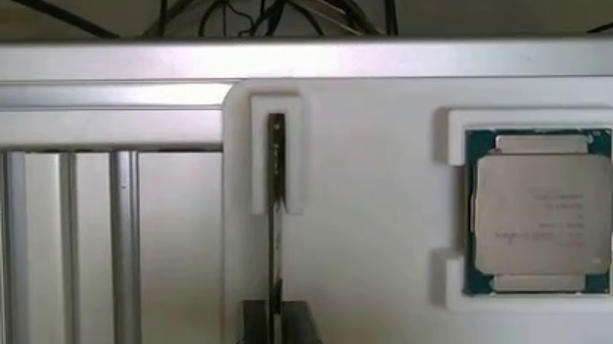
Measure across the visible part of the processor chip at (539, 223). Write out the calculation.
True span ≈ 5.1 cm
Edge pixels: (539, 131), (539, 291)
Span in pixels = 291 − 131 = 160 px
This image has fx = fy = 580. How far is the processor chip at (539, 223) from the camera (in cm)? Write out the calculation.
Distance = focal length × true span ÷ span in pixels = 580 × 5.1 ÷ 160 = 18.5 cm
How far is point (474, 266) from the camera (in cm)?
18.2
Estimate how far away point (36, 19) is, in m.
1.039
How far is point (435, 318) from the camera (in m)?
0.192
